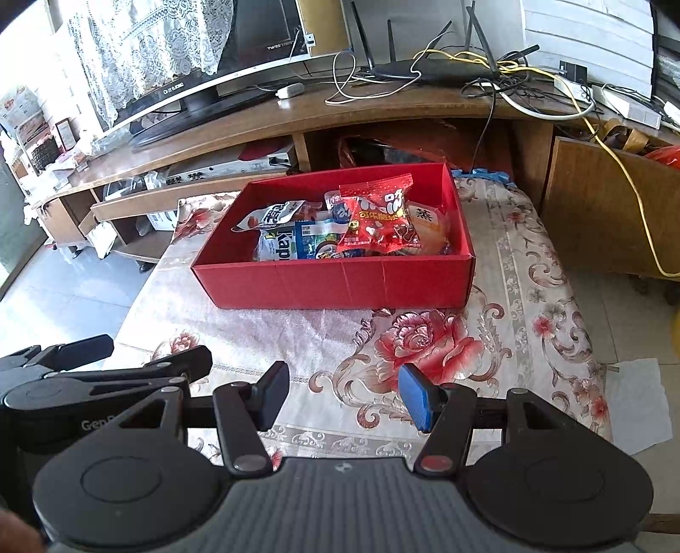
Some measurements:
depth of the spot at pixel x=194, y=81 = 57.3 cm
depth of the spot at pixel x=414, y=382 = 11.1 cm
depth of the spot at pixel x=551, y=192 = 38.9 cm
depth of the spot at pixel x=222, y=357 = 31.3 cm
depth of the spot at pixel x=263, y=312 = 34.5 cm
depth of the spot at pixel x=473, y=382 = 25.1 cm
